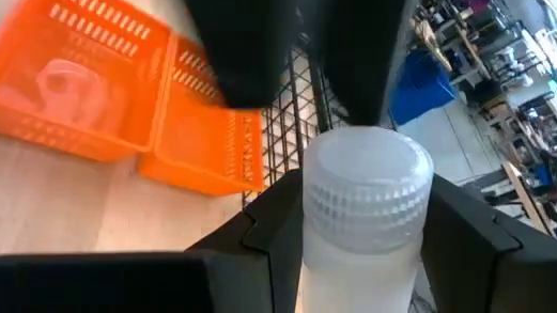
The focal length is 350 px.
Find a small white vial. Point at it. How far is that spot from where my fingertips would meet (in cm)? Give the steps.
Where the fingertips would meet: at (355, 180), depth ≈ 10.9 cm
Small white vial: at (365, 194), depth ≈ 7.9 cm
Ahead = object depth - fingertip depth = 7.9 - 10.9 = -3.0 cm
Right of the fingertips ≈ -0.1 cm
Down from the fingertips ≈ -0.2 cm
Total distance = √(ahead² + right² + down²) = √((-3.0)² + (-0.1)² + (-0.2)²) = 3.0 cm
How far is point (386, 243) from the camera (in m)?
0.083
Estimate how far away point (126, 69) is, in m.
0.360
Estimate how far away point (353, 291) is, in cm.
9.1
